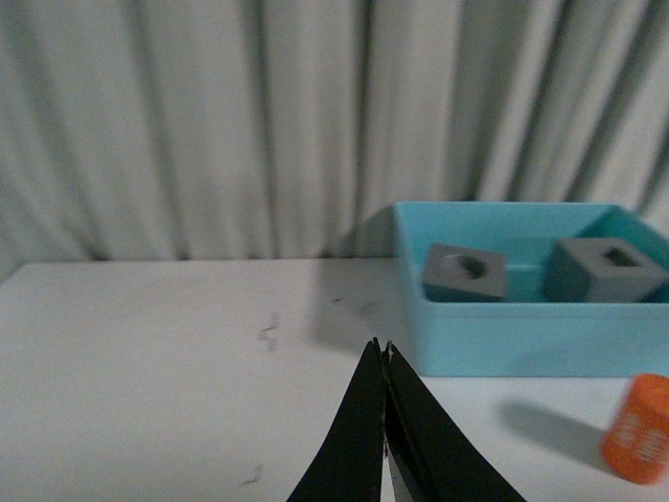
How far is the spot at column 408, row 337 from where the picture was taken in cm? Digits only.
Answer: 49.7
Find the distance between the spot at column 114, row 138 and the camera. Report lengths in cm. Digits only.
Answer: 51.5
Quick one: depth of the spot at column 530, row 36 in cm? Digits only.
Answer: 48.0
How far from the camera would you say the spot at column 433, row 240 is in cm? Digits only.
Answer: 60.4
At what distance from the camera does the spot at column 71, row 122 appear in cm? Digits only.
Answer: 50.0
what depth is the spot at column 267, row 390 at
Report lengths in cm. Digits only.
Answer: 43.0
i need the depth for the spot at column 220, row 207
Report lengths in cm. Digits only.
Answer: 58.2
